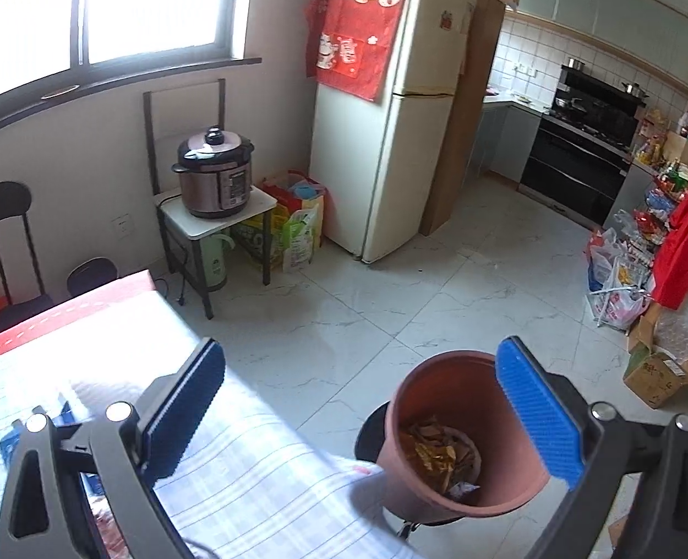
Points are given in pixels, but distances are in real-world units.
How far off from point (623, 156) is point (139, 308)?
319.3 centimetres

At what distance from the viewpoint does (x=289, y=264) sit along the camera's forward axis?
1.605 meters

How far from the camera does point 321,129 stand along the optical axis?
1.496m

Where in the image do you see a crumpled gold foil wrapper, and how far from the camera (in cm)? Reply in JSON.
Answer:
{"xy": [433, 450], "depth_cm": 51.2}

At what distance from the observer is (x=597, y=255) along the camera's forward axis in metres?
1.804

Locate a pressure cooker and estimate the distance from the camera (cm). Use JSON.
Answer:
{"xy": [213, 175], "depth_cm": 100.8}

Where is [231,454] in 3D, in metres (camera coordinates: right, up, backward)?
(-0.114, -0.178, -0.298)

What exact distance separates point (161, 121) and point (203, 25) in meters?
0.499

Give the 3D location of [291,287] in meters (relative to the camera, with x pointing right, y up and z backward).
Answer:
(-0.240, -0.037, -1.557)

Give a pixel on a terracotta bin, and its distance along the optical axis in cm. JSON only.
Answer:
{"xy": [417, 406], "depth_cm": 51.4}

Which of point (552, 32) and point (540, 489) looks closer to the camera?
point (540, 489)

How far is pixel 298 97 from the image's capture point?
1.509m

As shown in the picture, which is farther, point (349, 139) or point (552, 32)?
point (552, 32)

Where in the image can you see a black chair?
[4, 206]

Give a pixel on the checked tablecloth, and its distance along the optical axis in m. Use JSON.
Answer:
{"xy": [263, 494], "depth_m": 0.271}

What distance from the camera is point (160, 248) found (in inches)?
55.61

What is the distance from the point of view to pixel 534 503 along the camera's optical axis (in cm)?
85.9

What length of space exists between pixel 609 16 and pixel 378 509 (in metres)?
3.527

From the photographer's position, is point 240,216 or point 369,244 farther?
point 369,244

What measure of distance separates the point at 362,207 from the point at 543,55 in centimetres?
273.7

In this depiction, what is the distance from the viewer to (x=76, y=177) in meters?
0.911

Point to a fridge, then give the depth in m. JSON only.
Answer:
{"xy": [389, 114], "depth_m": 1.217}

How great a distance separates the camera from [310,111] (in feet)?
5.319
